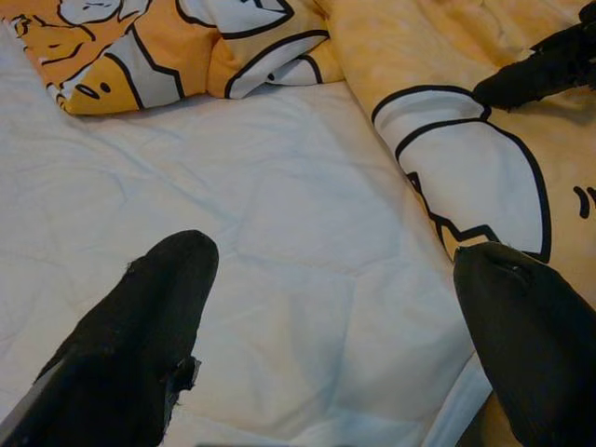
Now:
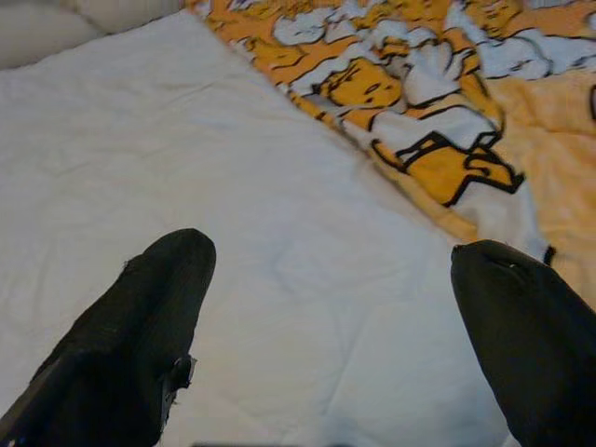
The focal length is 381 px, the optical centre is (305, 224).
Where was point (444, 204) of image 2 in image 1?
hidden
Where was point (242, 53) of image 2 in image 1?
[15, 40]
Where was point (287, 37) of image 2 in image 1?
[75, 13]
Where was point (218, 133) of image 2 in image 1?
out of view
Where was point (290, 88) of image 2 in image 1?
[60, 91]
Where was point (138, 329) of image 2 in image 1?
on the gripper
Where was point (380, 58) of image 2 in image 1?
hidden
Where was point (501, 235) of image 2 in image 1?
[240, 316]
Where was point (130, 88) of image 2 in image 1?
out of view
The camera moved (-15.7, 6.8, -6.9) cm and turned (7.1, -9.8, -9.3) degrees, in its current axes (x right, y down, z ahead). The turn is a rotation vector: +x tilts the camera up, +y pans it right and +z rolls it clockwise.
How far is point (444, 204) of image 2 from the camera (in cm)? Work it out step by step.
In image 1: hidden, so can't triangulate
Depth by eye ≈ 33.0 cm
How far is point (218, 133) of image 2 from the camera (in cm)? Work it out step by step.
In image 1: out of view, so can't triangulate
Depth by eye ≈ 51.8 cm
